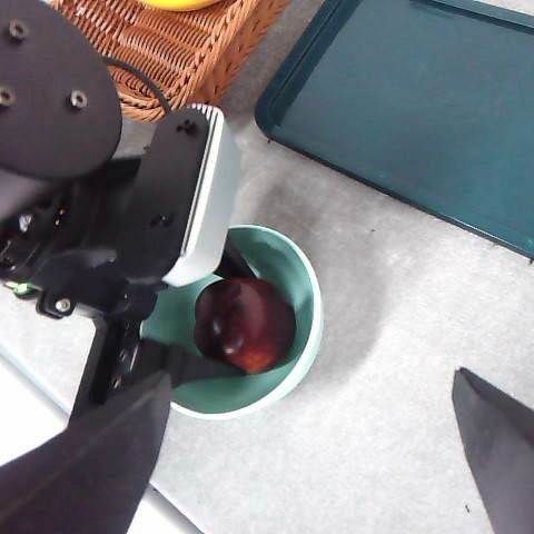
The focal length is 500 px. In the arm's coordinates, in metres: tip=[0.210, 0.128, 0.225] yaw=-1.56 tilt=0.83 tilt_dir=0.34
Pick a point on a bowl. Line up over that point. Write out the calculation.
Bowl: pixel (300, 293)
Where the gripper would land: (421, 442)
Offset right in the image ≈ -0.068 m
Offset up in the image ≈ 0.093 m
Image right, in the arm's axes = (cos(yaw), sin(yaw)) = (cos(-1.56), sin(-1.56)) = (0.011, -1.000)
Image up, in the arm's axes = (-sin(yaw), cos(yaw)) = (1.000, 0.011)
Move = offset right · image right + offset up · image up = -0.068 · (0.011, -1.000) + 0.093 · (1.000, 0.011) = (0.092, 0.069) m
Goal = tip + move = (0.210, 0.128) + (0.092, 0.069) = (0.302, 0.197) m
Length of the move = √(0.092² + 0.069²) = 0.115 m
Lined up to begin with (within 0.02 m)? 0.115 ≥ 0.02, so no
